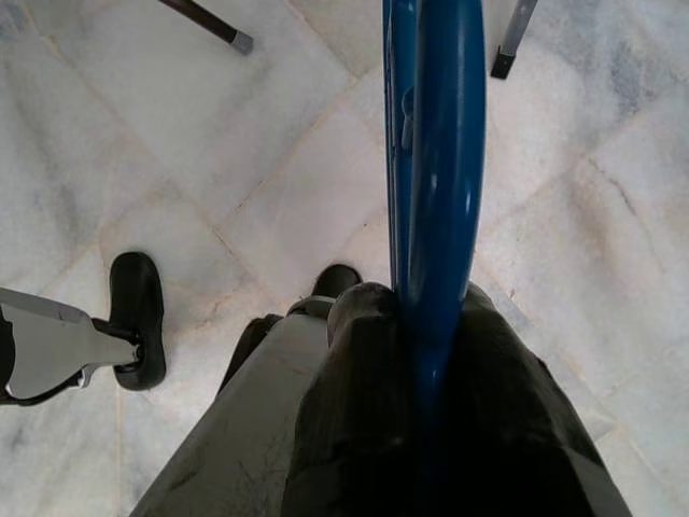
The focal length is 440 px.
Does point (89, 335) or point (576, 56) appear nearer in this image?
point (89, 335)

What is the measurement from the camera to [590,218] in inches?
23.87

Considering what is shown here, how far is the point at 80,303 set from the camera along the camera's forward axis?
2.114 ft

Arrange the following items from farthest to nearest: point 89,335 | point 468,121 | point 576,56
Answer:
point 576,56 → point 89,335 → point 468,121

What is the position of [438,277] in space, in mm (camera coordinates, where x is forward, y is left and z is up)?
(63, -14, -4)

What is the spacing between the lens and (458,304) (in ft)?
0.211

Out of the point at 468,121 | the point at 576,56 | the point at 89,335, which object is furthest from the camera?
the point at 576,56

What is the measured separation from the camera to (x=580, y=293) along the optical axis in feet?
2.011

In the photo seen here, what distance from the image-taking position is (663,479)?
624 mm

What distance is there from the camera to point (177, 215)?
2.063 feet

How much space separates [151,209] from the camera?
62.9cm

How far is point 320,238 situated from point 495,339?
1.840ft

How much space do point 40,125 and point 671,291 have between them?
932 mm

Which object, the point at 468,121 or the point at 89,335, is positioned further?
the point at 89,335

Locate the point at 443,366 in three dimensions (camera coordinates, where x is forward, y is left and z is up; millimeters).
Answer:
(67, -15, -18)

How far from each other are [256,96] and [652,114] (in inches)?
21.64

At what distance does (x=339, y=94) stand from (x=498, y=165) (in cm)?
24.4

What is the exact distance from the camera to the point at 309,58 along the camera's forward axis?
0.606m

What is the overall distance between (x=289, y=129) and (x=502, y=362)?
1.939 feet

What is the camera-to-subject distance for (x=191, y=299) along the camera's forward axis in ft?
2.088

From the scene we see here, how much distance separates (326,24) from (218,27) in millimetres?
148

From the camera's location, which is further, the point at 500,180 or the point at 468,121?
the point at 500,180

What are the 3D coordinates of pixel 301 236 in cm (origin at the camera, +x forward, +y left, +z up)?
(62.4, 5.9, 2.1)
